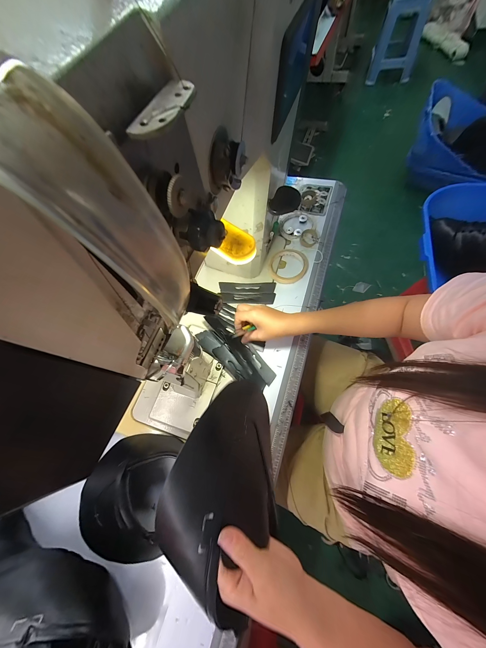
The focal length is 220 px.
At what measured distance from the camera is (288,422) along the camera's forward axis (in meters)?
0.42

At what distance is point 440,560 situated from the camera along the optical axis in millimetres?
168

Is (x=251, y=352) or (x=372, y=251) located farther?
(x=372, y=251)

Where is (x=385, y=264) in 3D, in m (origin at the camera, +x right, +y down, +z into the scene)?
(0.834, -0.351, 1.280)

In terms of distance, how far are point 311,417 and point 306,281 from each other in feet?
1.19

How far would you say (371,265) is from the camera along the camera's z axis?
51.03 inches

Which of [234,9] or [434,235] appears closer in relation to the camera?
[234,9]

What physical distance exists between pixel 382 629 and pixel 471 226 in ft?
2.97

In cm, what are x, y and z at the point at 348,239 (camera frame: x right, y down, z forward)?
(93.2, -75.0, 193.9)

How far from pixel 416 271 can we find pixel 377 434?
1.32m

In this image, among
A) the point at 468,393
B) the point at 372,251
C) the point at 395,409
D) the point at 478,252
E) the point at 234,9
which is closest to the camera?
the point at 234,9

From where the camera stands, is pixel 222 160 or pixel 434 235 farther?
pixel 434 235

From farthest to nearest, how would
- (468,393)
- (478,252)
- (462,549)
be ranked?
(478,252) → (468,393) → (462,549)

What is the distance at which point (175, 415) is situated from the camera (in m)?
0.41

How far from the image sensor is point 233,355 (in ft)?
1.46

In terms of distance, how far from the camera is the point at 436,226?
66.3 cm

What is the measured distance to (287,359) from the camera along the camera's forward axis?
17.49 inches

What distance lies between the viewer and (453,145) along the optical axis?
126.3 cm

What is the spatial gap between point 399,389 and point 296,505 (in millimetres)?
362

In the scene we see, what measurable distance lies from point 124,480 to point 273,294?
0.43 m

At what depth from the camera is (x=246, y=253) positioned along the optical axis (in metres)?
0.21

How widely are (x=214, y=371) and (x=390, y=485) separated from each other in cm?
30.7

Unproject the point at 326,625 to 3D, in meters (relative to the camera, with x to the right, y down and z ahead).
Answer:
(0.081, 0.292, 0.212)
